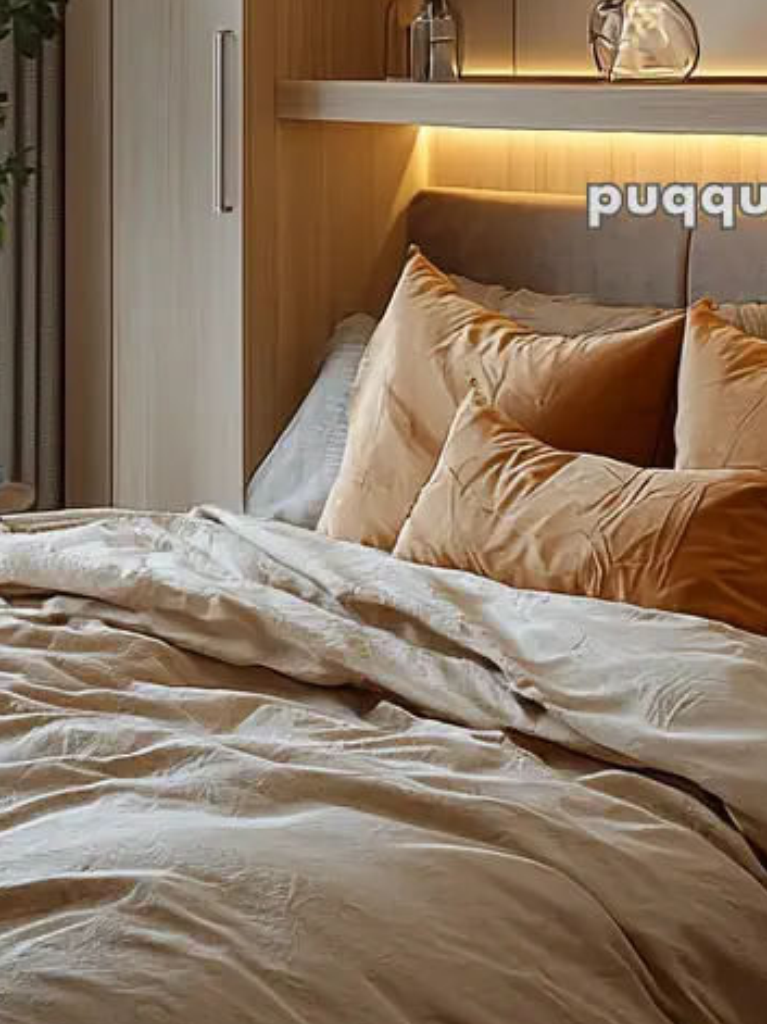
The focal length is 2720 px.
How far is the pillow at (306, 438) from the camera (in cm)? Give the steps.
Edge pixels: (358, 314), (276, 522)
Actual size ≈ 35.1 cm
Apparent size = √((358 − 276)² + (522 − 314)²) = 224 px
Depth = focal length × actual size / apparent size = 2720 × 35.1 / 224 = 426.2 cm
